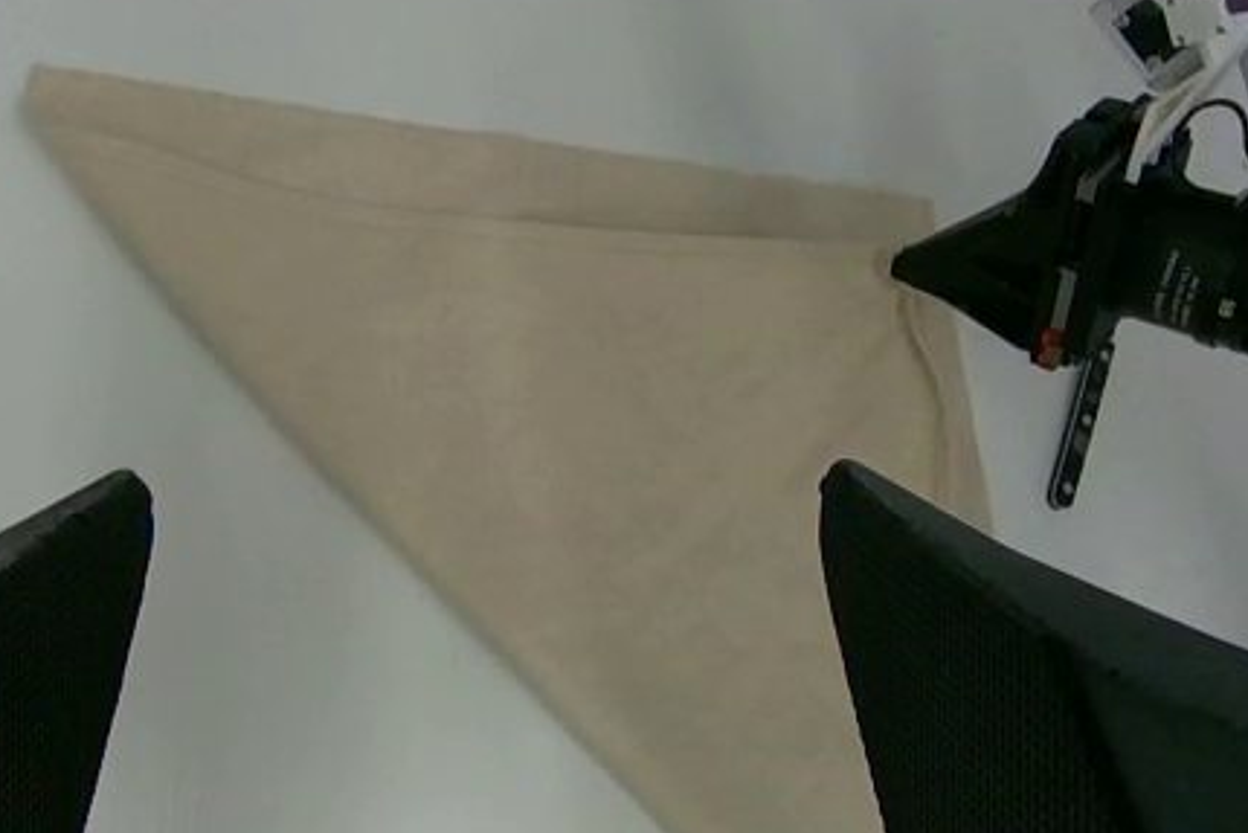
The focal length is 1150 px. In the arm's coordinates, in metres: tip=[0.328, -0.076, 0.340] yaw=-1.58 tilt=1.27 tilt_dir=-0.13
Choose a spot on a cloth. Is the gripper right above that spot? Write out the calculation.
Cloth: pixel (581, 370)
Where the gripper would land: (172, 676)
Error right in the picture ≈ 0.178 m
Error up in the picture ≈ 0.146 m
Picture right, in the arm's axes = (cos(yaw), sin(yaw)) = (cos(-1.58), sin(-1.58)) = (-0.009, -1.000)
Picture up, in the arm's axes = (-sin(yaw), cos(yaw)) = (1.000, -0.009)
Move = error right × picture right + error up × picture up = 0.178 × (-0.009, -1.000) + 0.146 × (1.000, -0.009) = (0.144, -0.179) m
Target = tip + move = (0.328, -0.076) + (0.144, -0.179) = (0.472, -0.255) m
Distance to move = √(0.144² + (-0.179)²) = 0.230 m
Lined up (within 0.02 m)? 0.230 ≥ 0.02, so no
